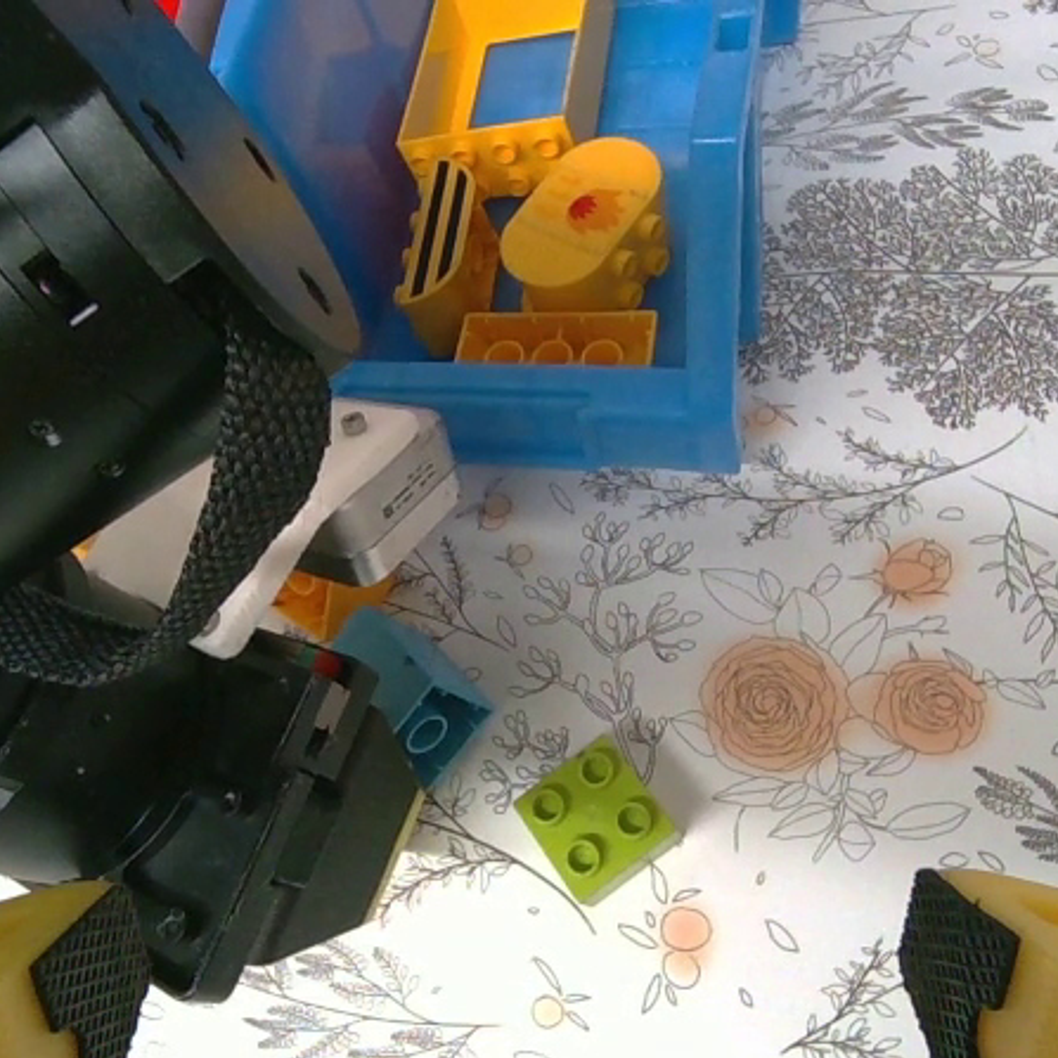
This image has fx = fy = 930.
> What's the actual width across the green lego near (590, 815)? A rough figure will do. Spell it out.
three centimetres
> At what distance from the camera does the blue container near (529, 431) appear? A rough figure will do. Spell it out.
twenty-seven centimetres
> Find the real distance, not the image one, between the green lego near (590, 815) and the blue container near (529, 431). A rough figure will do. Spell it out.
eleven centimetres
